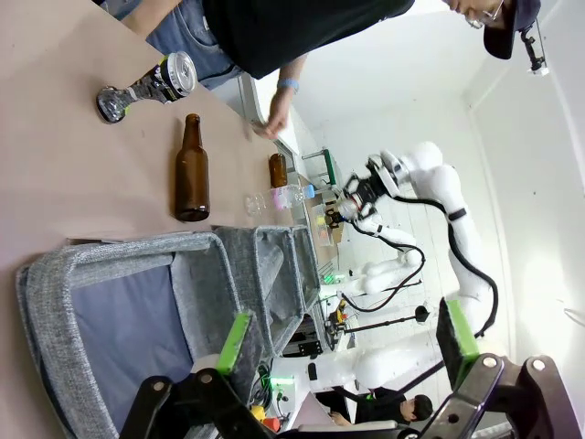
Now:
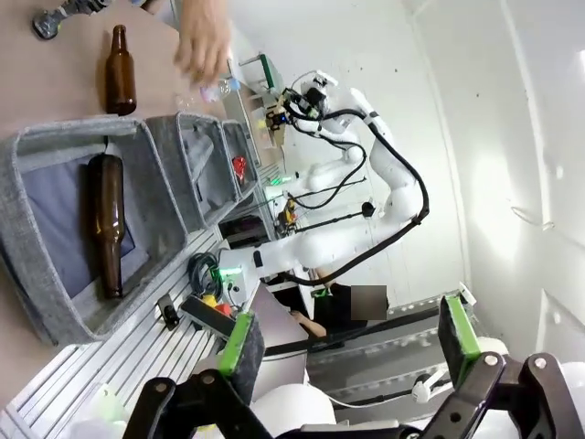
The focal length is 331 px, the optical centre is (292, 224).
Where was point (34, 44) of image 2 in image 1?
[97, 127]
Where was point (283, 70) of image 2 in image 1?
[342, 164]
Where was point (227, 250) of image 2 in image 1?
[279, 357]
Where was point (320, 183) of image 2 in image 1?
[376, 286]
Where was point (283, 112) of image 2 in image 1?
[343, 210]
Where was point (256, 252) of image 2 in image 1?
[311, 365]
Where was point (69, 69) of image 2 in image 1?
[136, 162]
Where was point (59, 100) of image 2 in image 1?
[123, 198]
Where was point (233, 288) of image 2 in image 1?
[282, 398]
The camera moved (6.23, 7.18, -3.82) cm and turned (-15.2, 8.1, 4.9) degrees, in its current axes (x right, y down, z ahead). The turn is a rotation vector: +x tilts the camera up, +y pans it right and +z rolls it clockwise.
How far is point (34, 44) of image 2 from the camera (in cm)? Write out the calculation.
In image 1: (97, 127)
Lens distortion: too large to triangulate
Depth ≈ 30.9 cm
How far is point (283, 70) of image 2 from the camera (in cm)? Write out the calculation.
In image 1: (342, 164)
Lens distortion: too large to triangulate
Depth ≈ 321.0 cm
